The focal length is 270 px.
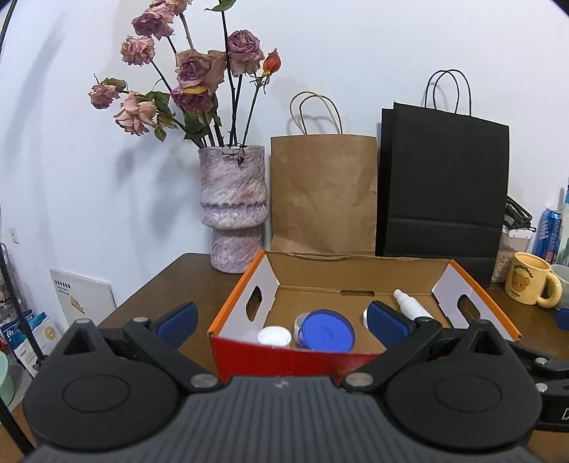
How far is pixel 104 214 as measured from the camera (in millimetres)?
662

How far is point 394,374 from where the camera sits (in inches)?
2.43

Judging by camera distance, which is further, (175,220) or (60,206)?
(60,206)

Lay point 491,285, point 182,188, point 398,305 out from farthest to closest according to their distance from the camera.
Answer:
point 182,188 → point 491,285 → point 398,305

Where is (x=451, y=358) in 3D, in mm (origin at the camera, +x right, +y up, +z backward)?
(50, -36, -61)

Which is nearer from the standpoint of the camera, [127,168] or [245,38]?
[245,38]

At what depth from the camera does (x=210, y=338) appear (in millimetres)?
226

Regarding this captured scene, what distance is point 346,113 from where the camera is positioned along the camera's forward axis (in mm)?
487

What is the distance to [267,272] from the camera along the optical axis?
1.370 ft

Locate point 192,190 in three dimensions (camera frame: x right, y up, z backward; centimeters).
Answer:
(-21.3, 11.0, -59.4)

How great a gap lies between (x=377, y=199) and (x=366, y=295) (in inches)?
6.96

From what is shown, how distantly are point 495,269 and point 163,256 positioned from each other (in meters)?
0.810

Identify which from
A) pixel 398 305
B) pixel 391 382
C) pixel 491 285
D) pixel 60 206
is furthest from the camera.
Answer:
pixel 60 206

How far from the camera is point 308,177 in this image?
1.592 feet

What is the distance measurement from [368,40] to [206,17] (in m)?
0.379

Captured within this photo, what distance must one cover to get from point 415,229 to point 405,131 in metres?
0.171

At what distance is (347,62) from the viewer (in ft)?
1.473

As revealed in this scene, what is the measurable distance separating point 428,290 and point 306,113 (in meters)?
0.414

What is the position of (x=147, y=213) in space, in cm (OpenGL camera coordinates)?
(-35.7, 6.3, -63.4)

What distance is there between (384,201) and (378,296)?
0.168 m

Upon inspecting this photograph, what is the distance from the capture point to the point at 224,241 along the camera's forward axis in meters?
0.491

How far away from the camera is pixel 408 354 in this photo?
7.0 centimetres

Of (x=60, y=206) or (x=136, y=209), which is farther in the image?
(x=60, y=206)
